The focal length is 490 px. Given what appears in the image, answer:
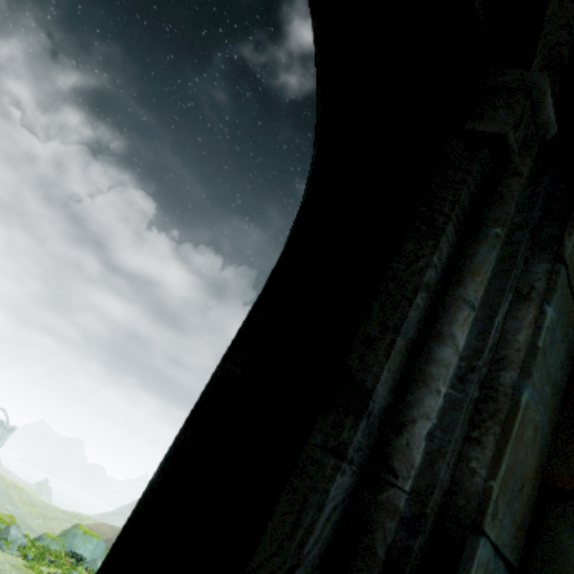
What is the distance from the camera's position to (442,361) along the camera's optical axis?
3.33 feet

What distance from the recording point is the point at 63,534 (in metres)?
34.7

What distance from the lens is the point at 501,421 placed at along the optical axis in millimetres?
1039

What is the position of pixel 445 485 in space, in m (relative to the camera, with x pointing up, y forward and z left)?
(-0.42, 0.97, -0.34)

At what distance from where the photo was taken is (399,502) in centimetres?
87

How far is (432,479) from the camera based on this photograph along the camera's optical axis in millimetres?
953

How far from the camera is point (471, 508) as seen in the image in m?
0.94

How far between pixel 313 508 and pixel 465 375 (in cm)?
48

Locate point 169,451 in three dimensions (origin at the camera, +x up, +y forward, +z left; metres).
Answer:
(-0.32, 0.92, 0.23)

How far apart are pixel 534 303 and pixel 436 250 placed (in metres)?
0.30

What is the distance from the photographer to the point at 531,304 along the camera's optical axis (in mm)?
1194

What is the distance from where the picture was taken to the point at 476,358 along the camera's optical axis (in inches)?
43.2

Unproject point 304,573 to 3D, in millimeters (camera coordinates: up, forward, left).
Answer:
(-511, 801, -33)

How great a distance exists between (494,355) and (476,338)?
64 mm

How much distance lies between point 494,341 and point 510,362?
0.06 m

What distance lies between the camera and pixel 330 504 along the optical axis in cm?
86
